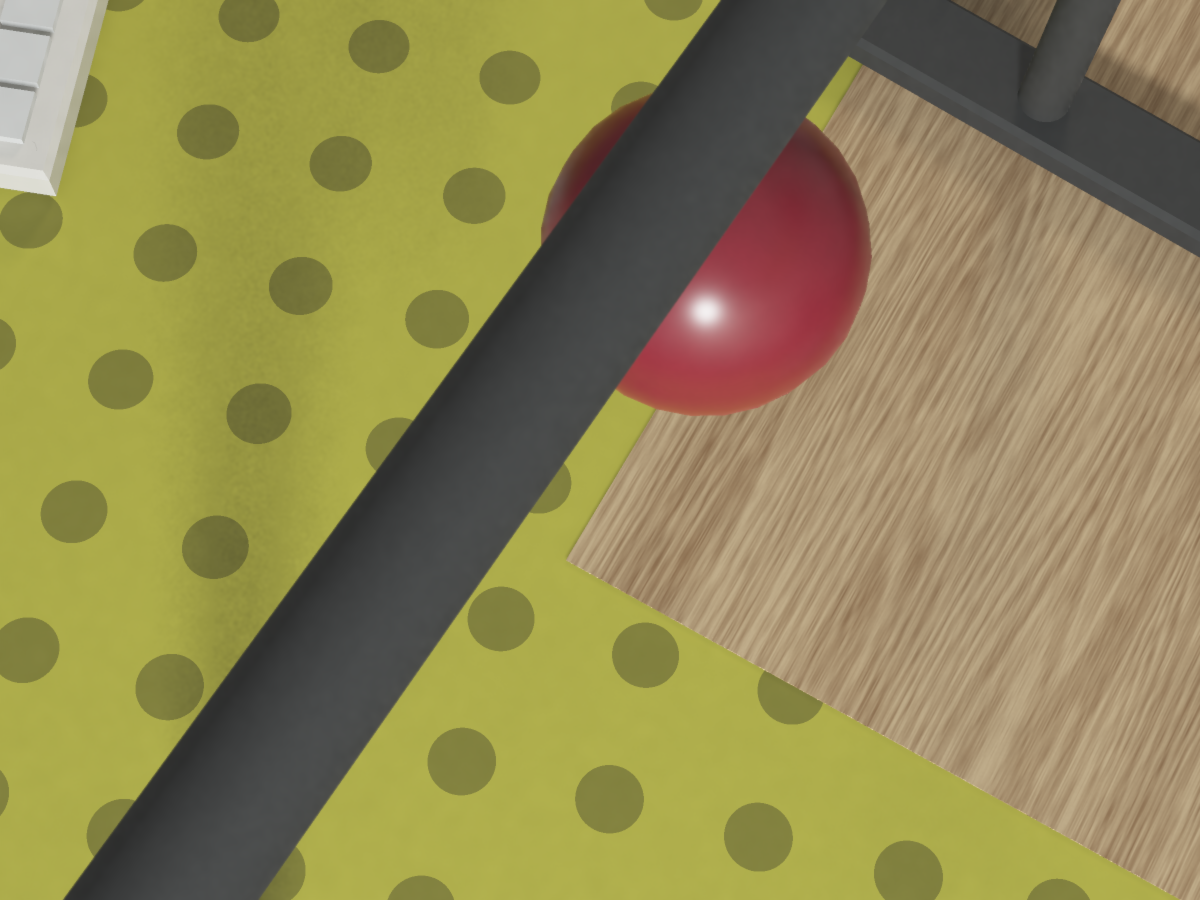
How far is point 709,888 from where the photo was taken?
1.920 ft

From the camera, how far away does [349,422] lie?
24.70 inches

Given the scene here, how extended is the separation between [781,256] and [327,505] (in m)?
0.372

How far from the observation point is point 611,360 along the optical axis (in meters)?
0.234

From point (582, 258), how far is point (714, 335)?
0.035 metres

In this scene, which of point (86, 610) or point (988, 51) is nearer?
point (86, 610)

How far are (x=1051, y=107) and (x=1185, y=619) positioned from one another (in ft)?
0.512

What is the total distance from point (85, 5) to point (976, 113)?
271 millimetres

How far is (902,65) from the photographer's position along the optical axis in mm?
659

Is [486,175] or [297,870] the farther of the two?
[486,175]

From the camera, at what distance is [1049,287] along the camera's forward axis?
64.8 centimetres

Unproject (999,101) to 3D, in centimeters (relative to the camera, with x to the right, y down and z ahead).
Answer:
(12.1, -10.5, 65.5)

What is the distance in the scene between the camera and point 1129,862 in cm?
59.0

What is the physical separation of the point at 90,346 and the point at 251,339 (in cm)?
4.7

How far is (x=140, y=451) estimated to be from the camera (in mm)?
622

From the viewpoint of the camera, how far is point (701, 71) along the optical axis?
0.797 feet

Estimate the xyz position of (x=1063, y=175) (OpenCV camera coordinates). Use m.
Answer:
(0.140, -0.083, 0.656)

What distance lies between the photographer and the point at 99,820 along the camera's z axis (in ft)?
1.924

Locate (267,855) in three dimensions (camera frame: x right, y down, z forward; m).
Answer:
(-0.033, 0.040, 0.215)

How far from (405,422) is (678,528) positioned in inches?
3.34
